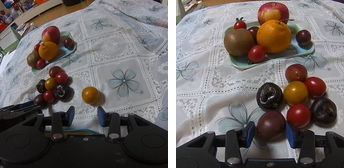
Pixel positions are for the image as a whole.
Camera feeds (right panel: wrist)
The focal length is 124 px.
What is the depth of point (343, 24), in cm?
31.5
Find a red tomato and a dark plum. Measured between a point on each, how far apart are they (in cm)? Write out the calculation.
Red tomato: at (299, 115), depth ≈ 15.7 cm
Dark plum: at (271, 125), depth ≈ 15.2 cm
Gap across the image ≈ 3.8 cm
Depth gap = 15.7 − 15.2 = 0.5 cm
Straight-line distance = √(gap across the image² + depth gap²) = √(3.8² + 0.5²) = 3.8 cm
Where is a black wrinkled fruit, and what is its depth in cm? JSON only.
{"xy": [269, 96], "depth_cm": 17.8}
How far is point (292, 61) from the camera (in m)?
0.232
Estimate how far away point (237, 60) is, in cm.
22.6
